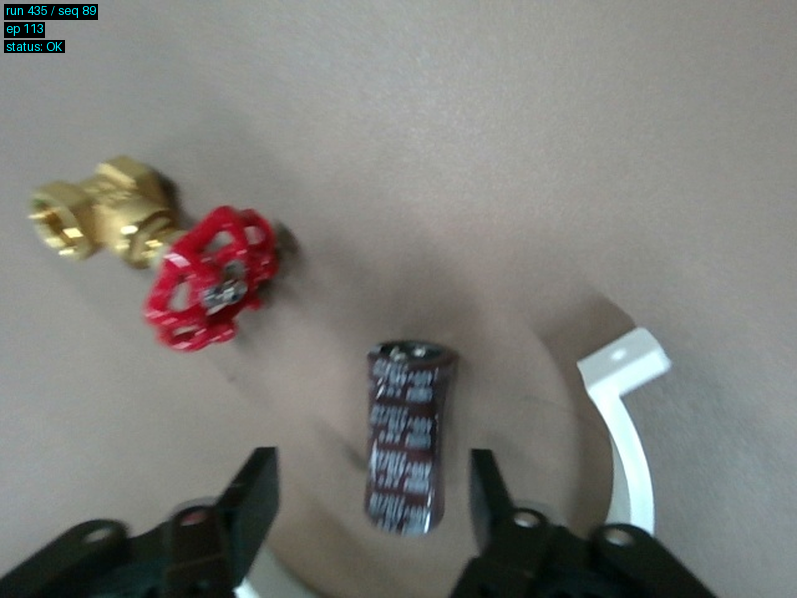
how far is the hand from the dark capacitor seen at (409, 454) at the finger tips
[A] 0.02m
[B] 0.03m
A
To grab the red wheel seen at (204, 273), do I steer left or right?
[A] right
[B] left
B
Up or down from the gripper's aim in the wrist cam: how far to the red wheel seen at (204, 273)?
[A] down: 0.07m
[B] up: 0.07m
B
